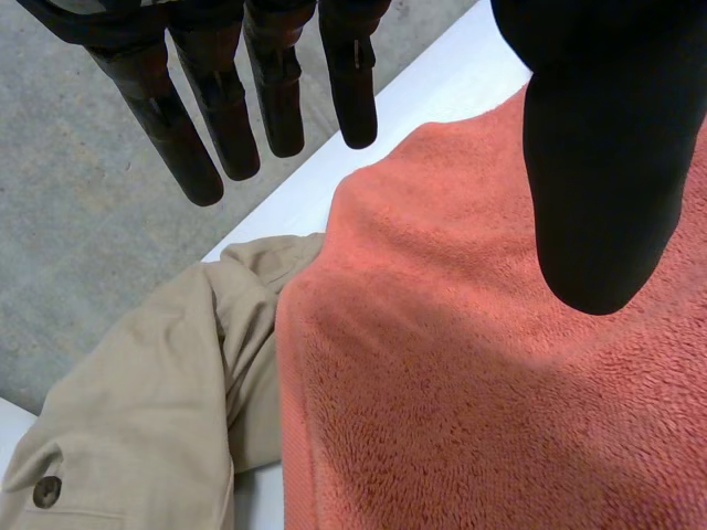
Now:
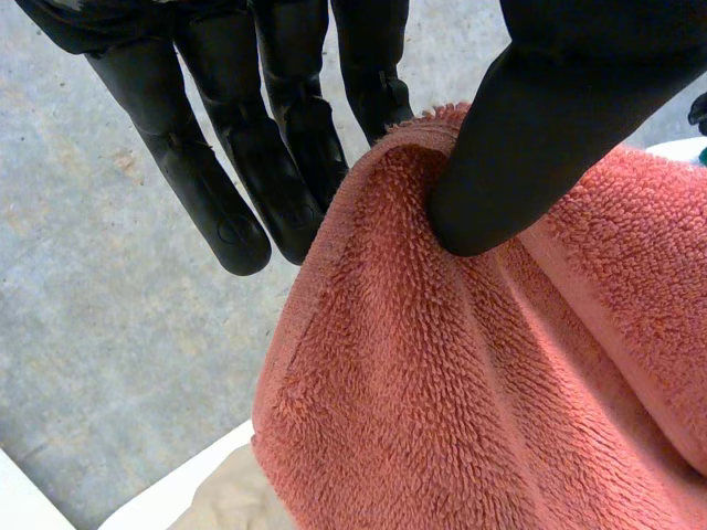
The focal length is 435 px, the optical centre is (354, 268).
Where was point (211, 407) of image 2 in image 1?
[140, 267]
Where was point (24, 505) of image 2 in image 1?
out of view
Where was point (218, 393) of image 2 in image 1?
[143, 251]
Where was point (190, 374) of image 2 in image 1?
[104, 234]
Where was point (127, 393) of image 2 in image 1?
[35, 265]
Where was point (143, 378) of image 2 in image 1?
[48, 246]
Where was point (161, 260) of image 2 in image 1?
[20, 99]
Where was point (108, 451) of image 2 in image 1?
[35, 330]
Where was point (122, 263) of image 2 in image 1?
out of view
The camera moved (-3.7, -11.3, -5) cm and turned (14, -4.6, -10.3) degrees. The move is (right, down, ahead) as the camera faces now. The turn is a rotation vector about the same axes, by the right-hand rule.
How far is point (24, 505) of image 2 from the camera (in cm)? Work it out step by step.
In image 1: out of view, so can't triangulate
Depth by eye ~ 52.9 cm
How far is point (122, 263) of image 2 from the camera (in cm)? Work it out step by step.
In image 1: out of view, so can't triangulate
Depth by eye ~ 57.5 cm
